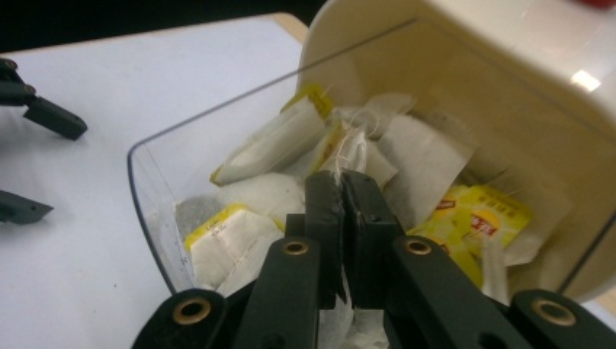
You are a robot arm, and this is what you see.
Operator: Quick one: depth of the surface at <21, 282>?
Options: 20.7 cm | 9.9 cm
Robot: 20.7 cm
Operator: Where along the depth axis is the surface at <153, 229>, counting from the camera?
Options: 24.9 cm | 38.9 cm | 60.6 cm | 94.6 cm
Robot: 24.9 cm
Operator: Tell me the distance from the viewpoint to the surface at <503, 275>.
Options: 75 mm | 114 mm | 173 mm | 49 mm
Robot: 114 mm
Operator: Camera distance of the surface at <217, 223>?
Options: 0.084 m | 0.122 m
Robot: 0.122 m
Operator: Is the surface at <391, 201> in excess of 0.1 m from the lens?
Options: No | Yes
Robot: Yes
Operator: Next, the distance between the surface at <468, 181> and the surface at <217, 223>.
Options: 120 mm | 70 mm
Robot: 120 mm
